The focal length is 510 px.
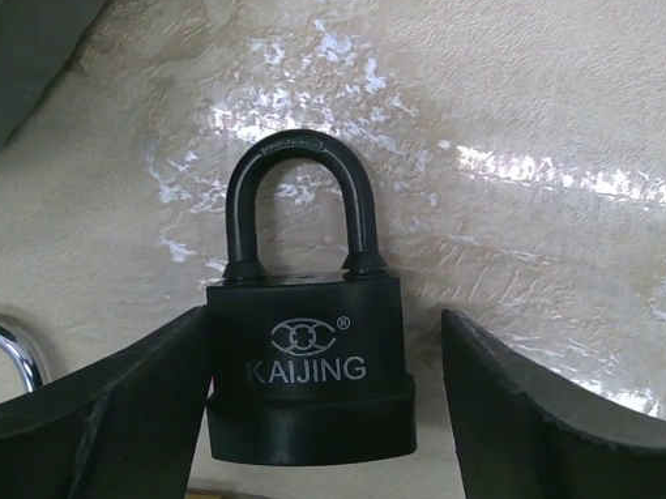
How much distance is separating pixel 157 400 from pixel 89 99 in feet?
0.33

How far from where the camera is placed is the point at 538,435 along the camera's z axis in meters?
0.07

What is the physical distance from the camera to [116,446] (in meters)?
0.09

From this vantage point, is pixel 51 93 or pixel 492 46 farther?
pixel 51 93

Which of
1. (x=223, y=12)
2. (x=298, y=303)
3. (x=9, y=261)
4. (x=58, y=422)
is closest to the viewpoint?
(x=58, y=422)

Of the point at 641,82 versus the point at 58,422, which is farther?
the point at 641,82

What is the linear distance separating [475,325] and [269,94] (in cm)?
8.8

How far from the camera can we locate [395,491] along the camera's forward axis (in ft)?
0.53

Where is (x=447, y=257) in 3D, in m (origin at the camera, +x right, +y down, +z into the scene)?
(0.034, 0.002, 0.149)

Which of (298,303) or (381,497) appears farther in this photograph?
(381,497)

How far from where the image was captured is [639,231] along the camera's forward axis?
0.14 meters

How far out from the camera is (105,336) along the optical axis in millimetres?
169

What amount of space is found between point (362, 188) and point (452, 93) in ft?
0.12

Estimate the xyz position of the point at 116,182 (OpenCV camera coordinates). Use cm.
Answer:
(-6.7, -2.1, 16.1)

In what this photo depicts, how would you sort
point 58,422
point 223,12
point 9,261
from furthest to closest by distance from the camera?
1. point 9,261
2. point 223,12
3. point 58,422

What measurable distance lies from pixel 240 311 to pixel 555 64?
0.11 m

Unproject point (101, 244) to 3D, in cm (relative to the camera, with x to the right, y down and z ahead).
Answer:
(-7.4, -0.2, 16.5)

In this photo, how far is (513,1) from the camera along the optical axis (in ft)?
0.45

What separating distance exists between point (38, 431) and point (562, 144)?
13.6 centimetres

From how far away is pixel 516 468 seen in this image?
0.269 ft

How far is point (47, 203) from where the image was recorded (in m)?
0.17

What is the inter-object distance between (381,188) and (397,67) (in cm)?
3.5

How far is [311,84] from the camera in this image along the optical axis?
148 mm
